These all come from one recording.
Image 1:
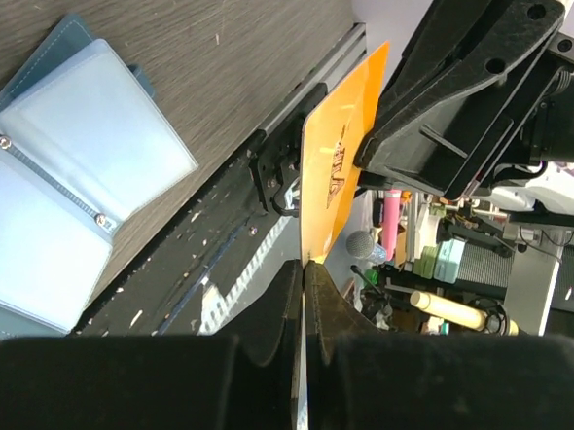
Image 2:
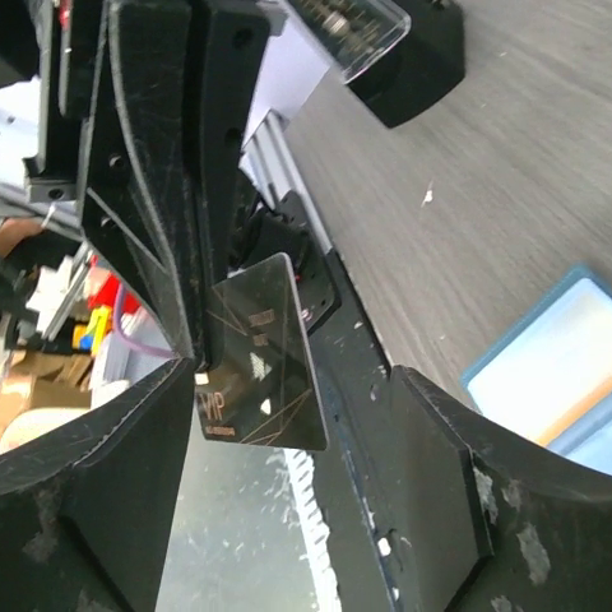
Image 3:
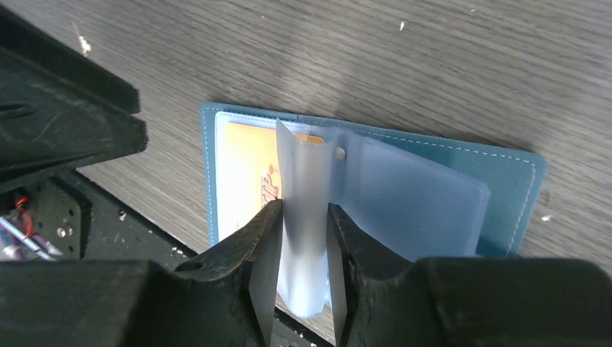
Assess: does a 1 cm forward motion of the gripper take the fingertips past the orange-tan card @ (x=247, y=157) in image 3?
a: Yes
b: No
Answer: b: No
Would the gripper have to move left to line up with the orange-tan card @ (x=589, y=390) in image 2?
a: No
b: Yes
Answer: a: No
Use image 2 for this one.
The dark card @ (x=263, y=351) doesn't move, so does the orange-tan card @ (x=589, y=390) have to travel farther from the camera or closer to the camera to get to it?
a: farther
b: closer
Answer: b: closer
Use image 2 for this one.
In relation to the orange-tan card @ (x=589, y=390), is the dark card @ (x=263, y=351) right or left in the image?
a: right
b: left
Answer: b: left
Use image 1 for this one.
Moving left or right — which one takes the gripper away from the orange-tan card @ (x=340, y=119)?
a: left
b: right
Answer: a: left
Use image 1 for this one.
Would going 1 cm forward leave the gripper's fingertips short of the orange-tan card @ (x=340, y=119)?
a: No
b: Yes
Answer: b: Yes
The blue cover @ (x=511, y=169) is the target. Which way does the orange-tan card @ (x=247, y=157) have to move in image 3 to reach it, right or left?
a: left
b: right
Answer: b: right
